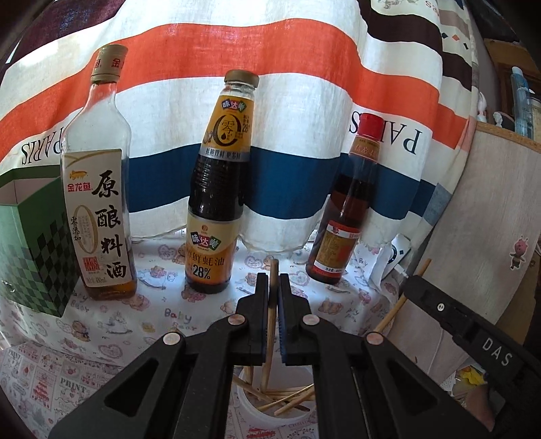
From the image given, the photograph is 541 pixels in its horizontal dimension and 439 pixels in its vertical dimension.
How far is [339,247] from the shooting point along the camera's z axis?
0.283 meters

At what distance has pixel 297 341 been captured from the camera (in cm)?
7.0

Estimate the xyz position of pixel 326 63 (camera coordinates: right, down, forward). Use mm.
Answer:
(52, -147, 141)

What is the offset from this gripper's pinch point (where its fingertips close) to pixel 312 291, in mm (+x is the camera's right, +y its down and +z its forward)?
(62, 59, 151)

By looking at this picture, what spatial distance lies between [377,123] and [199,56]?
0.759ft

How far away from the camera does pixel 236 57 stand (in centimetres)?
16.1

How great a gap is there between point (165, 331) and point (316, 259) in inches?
9.15

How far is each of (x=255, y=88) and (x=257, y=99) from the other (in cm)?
1.2

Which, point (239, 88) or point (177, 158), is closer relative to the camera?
point (239, 88)

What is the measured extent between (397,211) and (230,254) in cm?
23.4

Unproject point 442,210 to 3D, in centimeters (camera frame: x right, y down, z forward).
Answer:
(28.9, -2.5, 25.8)

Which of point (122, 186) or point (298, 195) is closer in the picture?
point (122, 186)

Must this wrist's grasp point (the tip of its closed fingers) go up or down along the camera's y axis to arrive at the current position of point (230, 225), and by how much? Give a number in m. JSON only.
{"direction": "up", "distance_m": 0.036}

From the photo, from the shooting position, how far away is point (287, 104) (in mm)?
163

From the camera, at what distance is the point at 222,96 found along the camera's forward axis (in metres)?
0.160

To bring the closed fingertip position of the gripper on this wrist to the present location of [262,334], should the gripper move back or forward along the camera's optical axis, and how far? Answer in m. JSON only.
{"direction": "back", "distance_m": 0.056}

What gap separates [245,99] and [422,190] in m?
0.322

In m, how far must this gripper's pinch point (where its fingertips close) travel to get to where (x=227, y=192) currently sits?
0.100

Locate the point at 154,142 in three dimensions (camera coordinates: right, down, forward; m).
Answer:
(-0.118, -0.086, 0.177)

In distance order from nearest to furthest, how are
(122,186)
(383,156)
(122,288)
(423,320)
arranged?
(122,186)
(122,288)
(383,156)
(423,320)

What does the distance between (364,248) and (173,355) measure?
374 millimetres

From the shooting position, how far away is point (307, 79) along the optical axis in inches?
5.82

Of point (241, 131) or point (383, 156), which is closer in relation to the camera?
point (241, 131)

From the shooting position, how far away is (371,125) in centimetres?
23.0

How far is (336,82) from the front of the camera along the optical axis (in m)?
0.157

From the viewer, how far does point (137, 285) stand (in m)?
0.207

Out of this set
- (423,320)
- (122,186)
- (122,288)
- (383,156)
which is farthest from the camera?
(423,320)
